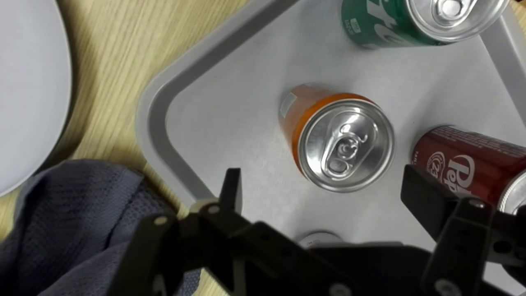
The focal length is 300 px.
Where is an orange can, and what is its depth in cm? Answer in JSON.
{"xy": [337, 128], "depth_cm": 16.0}
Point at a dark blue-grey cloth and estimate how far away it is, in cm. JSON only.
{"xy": [84, 202], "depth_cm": 25.9}
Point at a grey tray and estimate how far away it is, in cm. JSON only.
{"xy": [282, 46], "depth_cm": 24.6}
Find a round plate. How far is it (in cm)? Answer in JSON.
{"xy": [35, 60], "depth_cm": 23.9}
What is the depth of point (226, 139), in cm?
26.4
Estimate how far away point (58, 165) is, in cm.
22.5
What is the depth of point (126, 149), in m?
0.27
